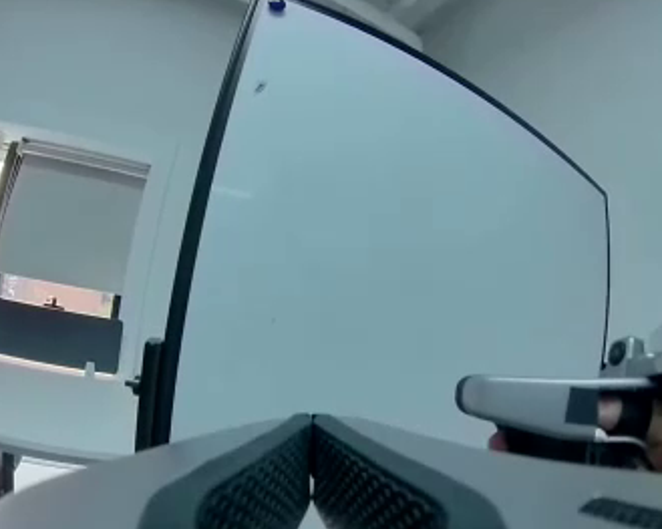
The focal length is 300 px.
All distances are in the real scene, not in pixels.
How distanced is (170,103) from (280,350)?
5.115 feet

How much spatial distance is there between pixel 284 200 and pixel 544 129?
1424 mm

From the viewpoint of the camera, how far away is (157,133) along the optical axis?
1312 mm

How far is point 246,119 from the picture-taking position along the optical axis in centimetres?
36.4

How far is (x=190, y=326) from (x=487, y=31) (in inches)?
85.89

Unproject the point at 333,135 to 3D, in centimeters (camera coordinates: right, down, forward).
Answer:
(0.5, -18.5, 41.7)

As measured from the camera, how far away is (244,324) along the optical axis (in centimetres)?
35.2

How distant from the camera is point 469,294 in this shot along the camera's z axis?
517 millimetres

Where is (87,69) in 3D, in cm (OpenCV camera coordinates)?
(-122.2, -101.1, 110.9)

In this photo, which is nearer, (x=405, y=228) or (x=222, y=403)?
(x=222, y=403)

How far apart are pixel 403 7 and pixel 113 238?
2.058 metres

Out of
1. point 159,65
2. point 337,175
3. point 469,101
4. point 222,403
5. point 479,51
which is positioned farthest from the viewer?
point 479,51

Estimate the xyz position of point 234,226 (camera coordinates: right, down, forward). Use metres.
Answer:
(-0.116, -0.046, 0.352)

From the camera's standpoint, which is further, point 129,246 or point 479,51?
point 479,51

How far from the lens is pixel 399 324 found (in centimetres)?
44.8

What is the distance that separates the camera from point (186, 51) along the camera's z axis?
137.2cm

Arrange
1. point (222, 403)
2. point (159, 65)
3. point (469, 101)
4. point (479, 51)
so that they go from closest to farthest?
point (222, 403) < point (469, 101) < point (159, 65) < point (479, 51)

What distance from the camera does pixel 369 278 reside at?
43.0cm

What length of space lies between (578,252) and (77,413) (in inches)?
75.85

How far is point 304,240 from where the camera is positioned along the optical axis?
0.391 meters

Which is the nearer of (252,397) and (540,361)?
(252,397)

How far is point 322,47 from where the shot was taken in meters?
0.420

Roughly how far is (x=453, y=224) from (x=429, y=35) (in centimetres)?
220.2
